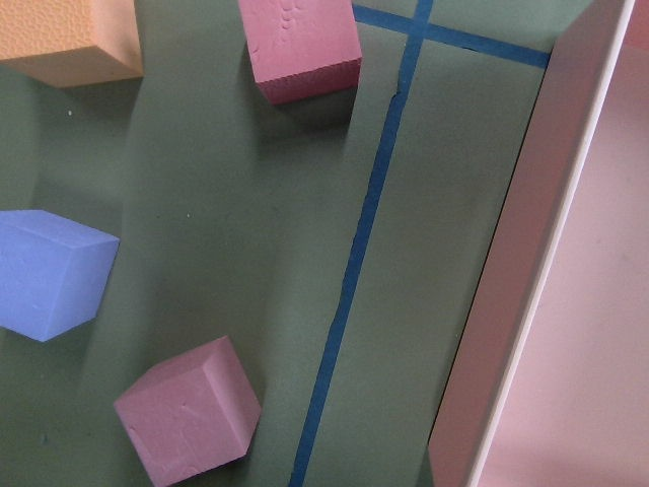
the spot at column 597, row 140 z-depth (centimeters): 30.6
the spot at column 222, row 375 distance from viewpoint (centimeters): 28.8
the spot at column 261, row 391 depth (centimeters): 32.9
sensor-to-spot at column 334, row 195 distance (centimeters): 31.6
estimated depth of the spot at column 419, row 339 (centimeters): 32.2
